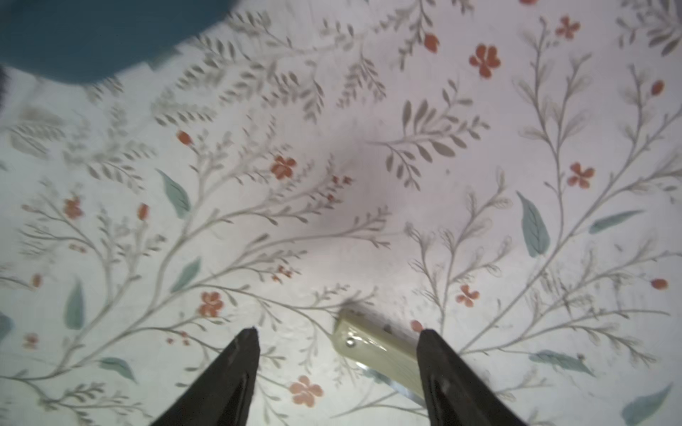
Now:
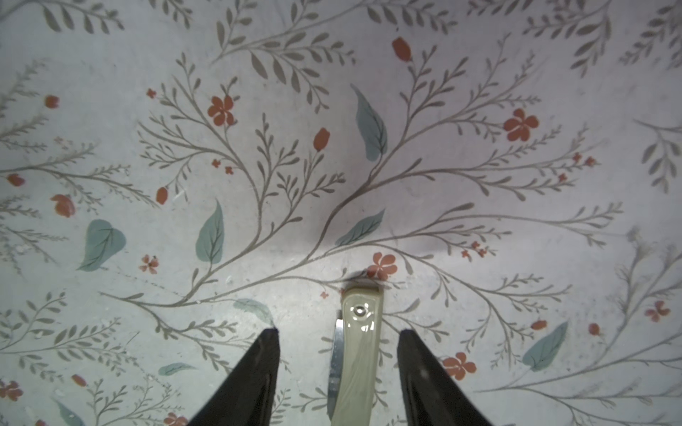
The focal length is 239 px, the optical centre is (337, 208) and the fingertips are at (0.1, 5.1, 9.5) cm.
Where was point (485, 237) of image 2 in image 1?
[286, 259]
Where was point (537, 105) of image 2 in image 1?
[290, 150]
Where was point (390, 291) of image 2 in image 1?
[223, 326]
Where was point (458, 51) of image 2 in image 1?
[222, 129]
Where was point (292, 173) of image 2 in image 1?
[126, 242]
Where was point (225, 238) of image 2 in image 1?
[85, 306]
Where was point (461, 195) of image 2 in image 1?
[256, 229]
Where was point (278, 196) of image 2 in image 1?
[119, 262]
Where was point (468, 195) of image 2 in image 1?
[262, 228]
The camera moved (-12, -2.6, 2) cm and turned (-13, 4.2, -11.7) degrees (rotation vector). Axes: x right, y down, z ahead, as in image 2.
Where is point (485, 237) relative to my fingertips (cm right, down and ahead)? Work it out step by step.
Match in image 1: (286, 259)
Lens distortion: small
With the camera's turn undone = (286, 259) rotated by (13, -4.2, 11.7) degrees = (265, 192)
Shift in x = 265 − 485 = -220 px
Pixels from centre = 265 − 337 = -72 px
Depth = (focal length × move right − pixels from centre × move ahead) / shift = (239 × (-12) − (-72) × 2) / (-220) = (-2868 − (-144)) / (-220) = -2724 / (-220) = 12.4 cm
Right of the camera = (x − centre x) × depth / focal length = (485 − 337) × 12.4 / 239 = 7.7 cm
Down from the camera = (y − centre y) × depth / focal length = (237 − 208) × 12.4 / 239 = 1.5 cm
Offset = (right, down, depth) − fingertips = (7.7, 1.5, 12.4) − (0.1, 5.1, 9.5) = (7.6, -3.6, 2.9) cm
Would the fingertips close on that exact spot? no
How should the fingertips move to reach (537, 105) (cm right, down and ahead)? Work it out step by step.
Match in image 1: (290, 150)
Lens distortion: small
With the camera's turn undone = (290, 150) rotated by (13, -4.2, 11.7) degrees = (286, 75)
Shift in x = 286 − 537 = -251 px
Pixels from centre = 286 − 337 = -51 px
Depth = (focal length × move right − pixels from centre × move ahead) / shift = (239 × (-12) − (-51) × 2) / (-251) = (-2868 − (-102)) / (-251) = -2766 / (-251) = 11.0 cm
Right of the camera ≈ 9.2 cm
Down from the camera ≈ -4.4 cm
Offset = (right, down, depth) − fingertips = (9.2, -4.4, 11.0) − (0.1, 5.1, 9.5) = (9.1, -9.5, 1.5) cm
Would the fingertips close on that exact spot? no
